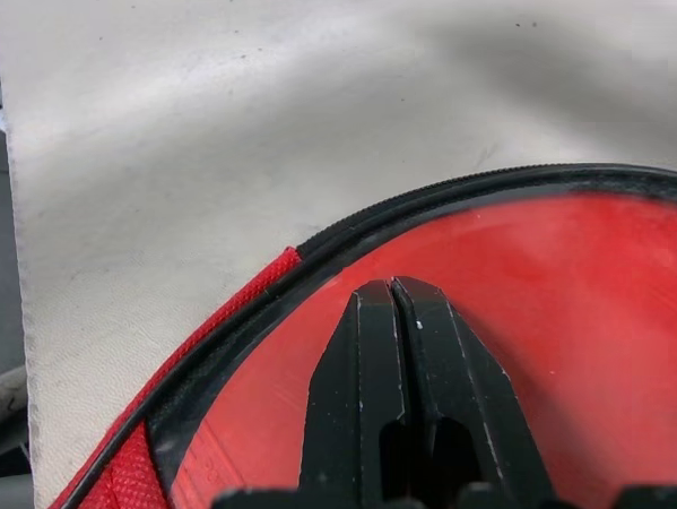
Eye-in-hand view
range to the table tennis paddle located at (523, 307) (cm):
10
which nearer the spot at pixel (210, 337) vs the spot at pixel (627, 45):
spot at pixel (210, 337)
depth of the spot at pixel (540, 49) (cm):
18
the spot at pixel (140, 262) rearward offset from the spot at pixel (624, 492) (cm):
9
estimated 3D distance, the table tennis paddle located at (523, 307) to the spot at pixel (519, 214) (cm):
3
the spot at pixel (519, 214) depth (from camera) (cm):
12
